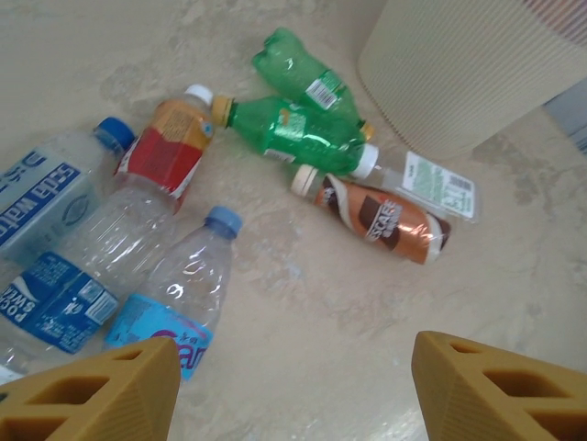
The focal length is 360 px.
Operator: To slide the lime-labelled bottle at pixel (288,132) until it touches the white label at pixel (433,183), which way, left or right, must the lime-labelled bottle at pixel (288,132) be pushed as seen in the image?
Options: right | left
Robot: right
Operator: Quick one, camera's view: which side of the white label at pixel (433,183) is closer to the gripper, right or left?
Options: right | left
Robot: left
